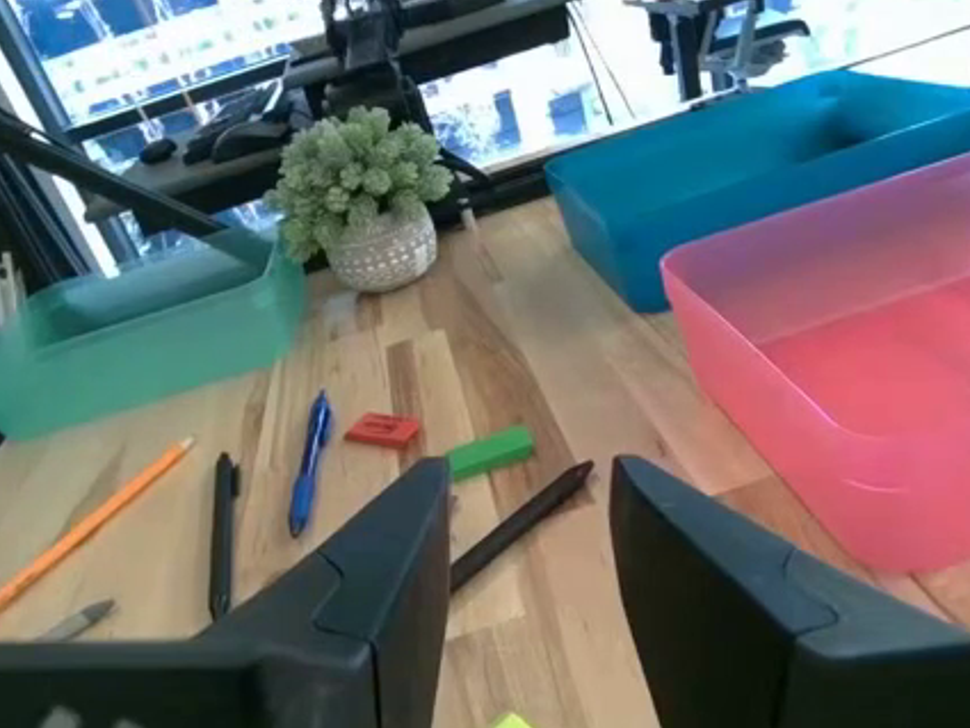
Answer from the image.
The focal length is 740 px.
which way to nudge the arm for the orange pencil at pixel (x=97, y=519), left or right Left.
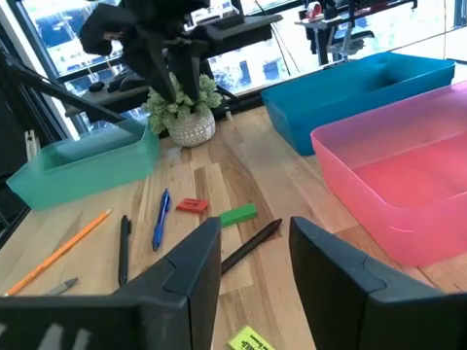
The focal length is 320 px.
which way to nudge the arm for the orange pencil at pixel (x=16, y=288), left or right Left.
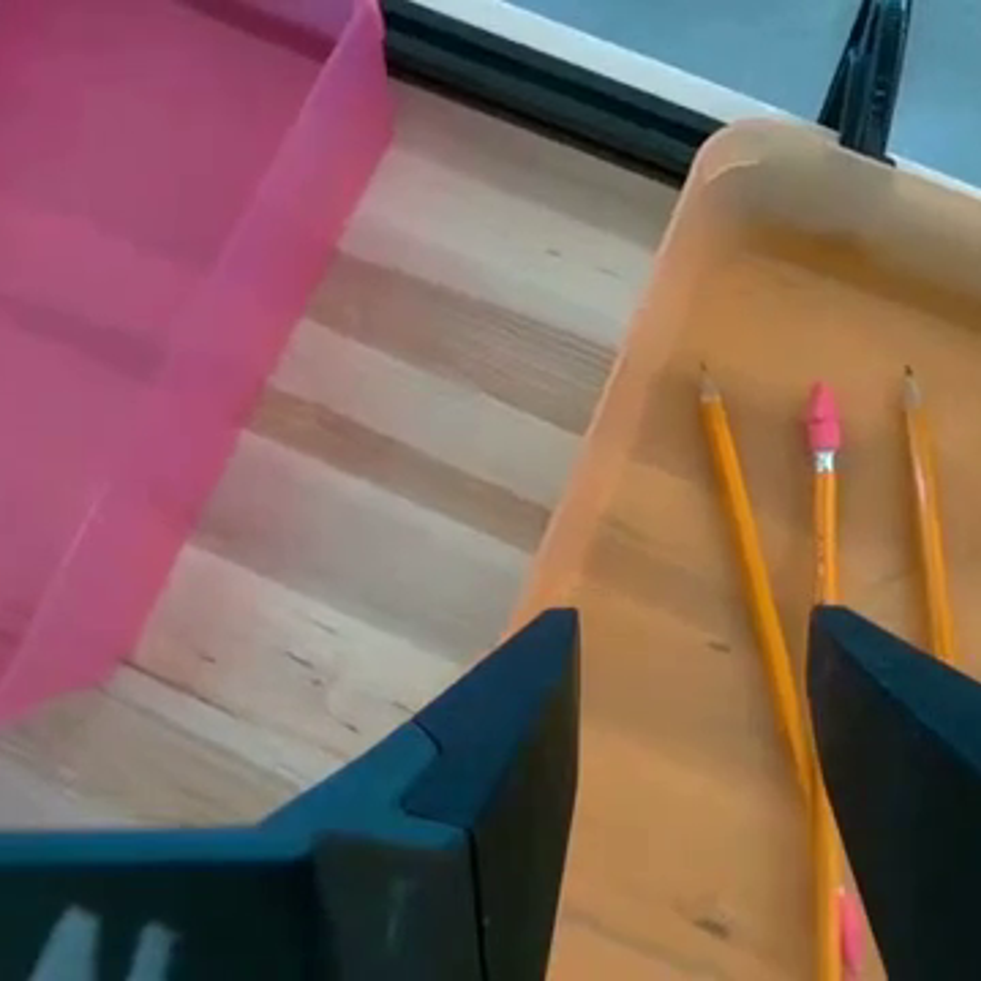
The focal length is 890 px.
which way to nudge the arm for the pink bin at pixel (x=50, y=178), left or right Left.
